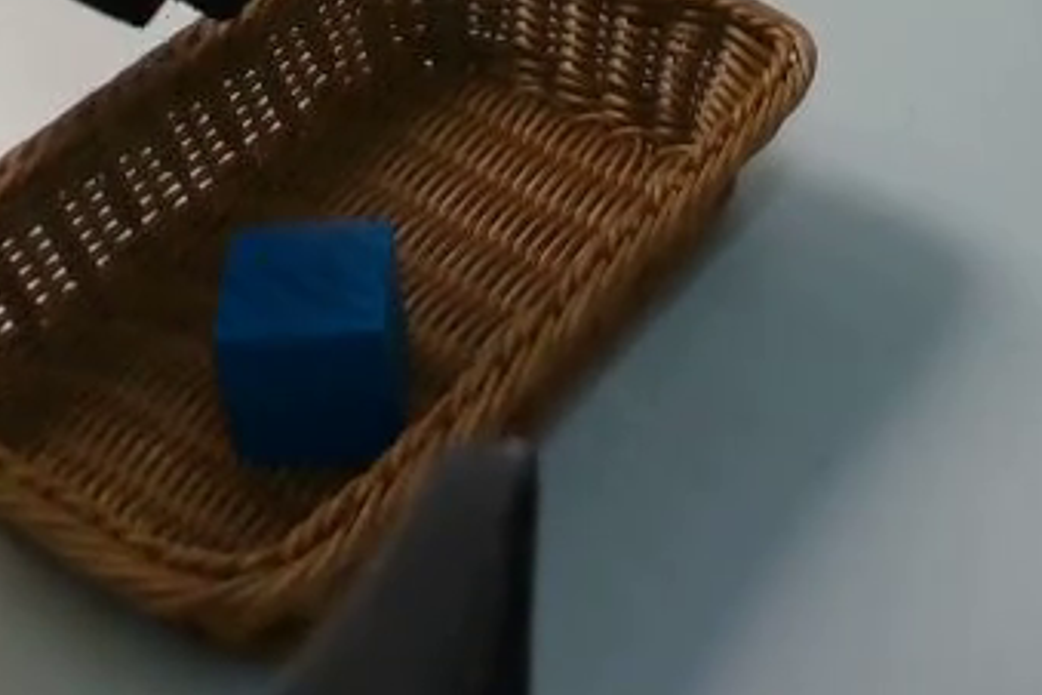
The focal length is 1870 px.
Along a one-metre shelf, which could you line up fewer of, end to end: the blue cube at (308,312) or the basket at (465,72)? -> the basket
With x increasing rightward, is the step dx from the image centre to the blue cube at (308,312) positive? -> no
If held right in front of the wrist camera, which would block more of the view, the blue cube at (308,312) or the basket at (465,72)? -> the basket
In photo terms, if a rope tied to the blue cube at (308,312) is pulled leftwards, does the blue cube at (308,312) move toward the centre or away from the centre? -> away from the centre
